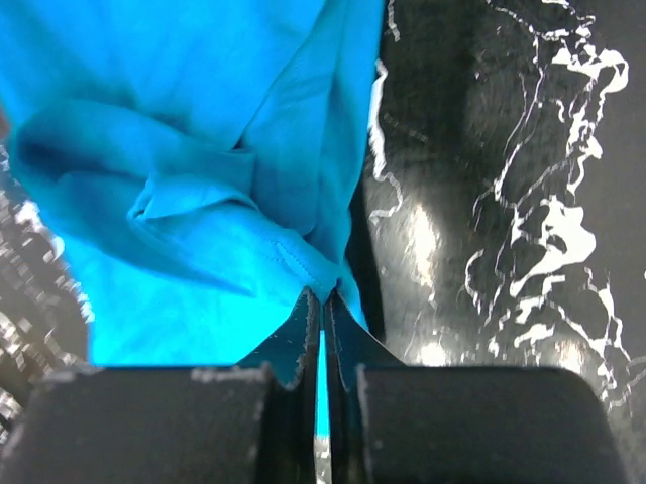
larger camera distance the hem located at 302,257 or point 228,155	point 228,155
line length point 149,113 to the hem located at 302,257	0.111 m
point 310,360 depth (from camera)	0.085 m
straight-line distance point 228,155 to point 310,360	0.129 m
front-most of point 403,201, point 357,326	point 357,326
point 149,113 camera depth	0.190 m
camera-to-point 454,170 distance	0.192 m
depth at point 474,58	0.167 m
